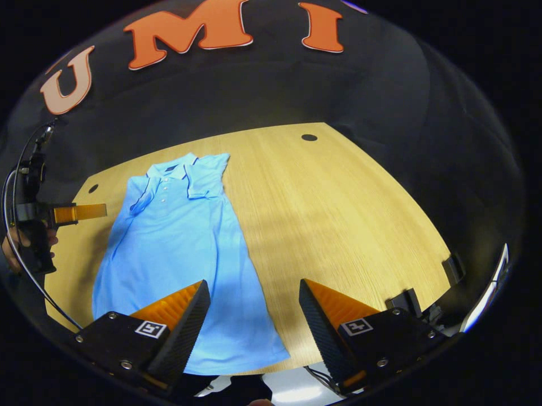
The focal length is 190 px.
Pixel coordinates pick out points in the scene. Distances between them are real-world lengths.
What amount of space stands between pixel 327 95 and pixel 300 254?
0.611 meters

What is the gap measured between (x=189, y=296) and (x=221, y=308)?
126mm

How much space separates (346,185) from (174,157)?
52.1 centimetres

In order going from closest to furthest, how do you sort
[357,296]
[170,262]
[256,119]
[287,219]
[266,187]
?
[357,296]
[170,262]
[287,219]
[266,187]
[256,119]

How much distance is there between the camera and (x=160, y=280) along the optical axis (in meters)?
0.219

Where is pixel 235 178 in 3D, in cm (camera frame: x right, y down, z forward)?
(-8.2, -6.5, 41.0)

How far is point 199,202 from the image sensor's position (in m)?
0.343

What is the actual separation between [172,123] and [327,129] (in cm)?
55.4

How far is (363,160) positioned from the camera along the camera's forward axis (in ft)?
1.483

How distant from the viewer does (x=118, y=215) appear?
0.322 metres

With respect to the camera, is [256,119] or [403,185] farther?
[403,185]

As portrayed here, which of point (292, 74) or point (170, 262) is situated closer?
point (170, 262)

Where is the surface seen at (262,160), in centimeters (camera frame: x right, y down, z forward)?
(-2.1, -12.5, 46.3)

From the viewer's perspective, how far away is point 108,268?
0.702 feet

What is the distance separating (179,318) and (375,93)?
80.2 cm

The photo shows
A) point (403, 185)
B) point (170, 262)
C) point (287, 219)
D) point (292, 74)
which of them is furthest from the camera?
point (403, 185)

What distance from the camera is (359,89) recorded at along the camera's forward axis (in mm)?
488

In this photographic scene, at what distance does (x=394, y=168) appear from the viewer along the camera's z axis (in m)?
0.638

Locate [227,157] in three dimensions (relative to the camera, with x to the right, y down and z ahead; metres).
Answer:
(-0.116, -0.142, 0.471)

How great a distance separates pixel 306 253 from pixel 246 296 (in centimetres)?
11.6

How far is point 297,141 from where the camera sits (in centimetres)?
54.2

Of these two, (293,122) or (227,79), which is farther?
(293,122)

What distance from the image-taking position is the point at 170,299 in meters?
0.095
